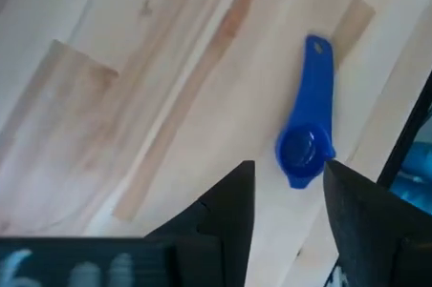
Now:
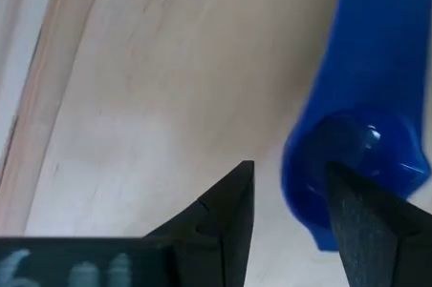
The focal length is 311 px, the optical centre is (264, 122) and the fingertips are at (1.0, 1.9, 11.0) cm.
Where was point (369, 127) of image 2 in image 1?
[310, 133]
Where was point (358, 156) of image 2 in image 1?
[307, 149]
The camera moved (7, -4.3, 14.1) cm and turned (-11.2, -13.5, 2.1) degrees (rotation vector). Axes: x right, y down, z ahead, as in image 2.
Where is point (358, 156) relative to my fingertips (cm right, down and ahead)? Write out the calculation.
Same point in image 1: (307, 149)
Lens distortion: small
With the camera's turn undone = (307, 149) rotated by (11.2, 13.5, -2.1) degrees = (386, 84)
Disparity in y = 84 - 156 = -72 px
Pixels from centre = 84 - 122 = -38 px
Depth = (focal length * move down - pixels from centre * move ahead) / disparity = (311 * (-4.3) - (-38) * 14.1) / (-72) = (-1337.3 - (-535.8)) / (-72) = -801.5 / (-72) = 11.1 cm
Right of the camera = (x - centre x) * depth / focal length = (358 - 264) * 11.1 / 311 = 3.4 cm
Down from the camera = (y - centre y) * depth / focal length = (156 - 122) * 11.1 / 311 = 1.2 cm
From the fingertips = (right, down, depth) - fingertips = (3.4, 1.2, 11.1) - (1.0, 1.9, 11.0) = (2.4, -0.7, 0.1) cm
Is that point where the fingertips would close? maybe
